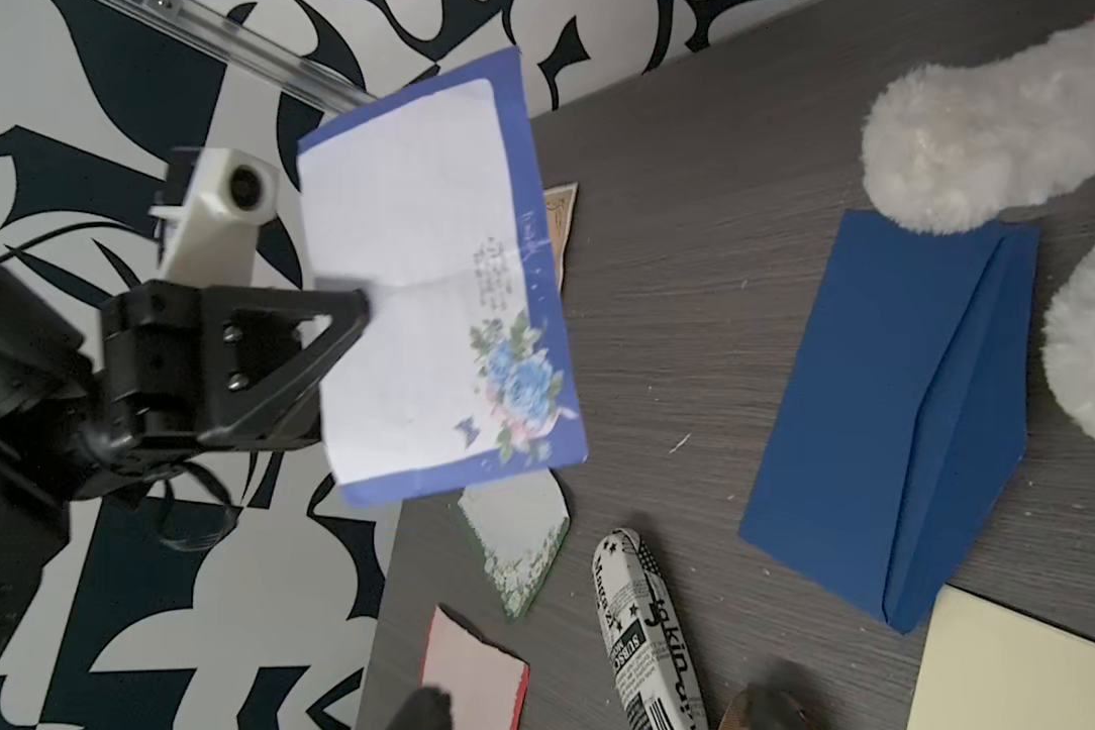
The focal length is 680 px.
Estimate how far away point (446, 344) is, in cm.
29.1
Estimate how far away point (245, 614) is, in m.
0.778
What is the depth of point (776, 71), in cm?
54.6
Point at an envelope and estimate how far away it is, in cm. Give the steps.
Pixel: (896, 445)
Opposite edges: (793, 371), (1023, 448)
Span in the image = √((1023 - 793)² + (448 - 371)²) = 243 px
Physical span ≈ 14.6 cm
Depth = focal length · physical span / span in the image = 680 · 14.6 / 243 = 40.9 cm
